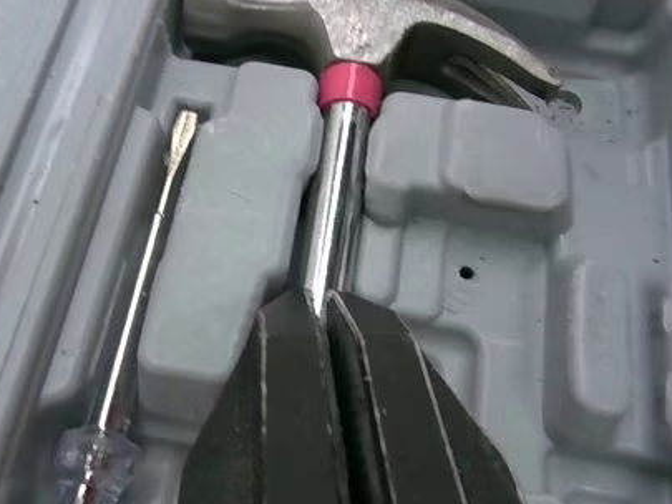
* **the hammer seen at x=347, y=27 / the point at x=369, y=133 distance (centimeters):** 2
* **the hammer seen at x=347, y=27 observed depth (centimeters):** 12
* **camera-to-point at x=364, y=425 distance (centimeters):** 7
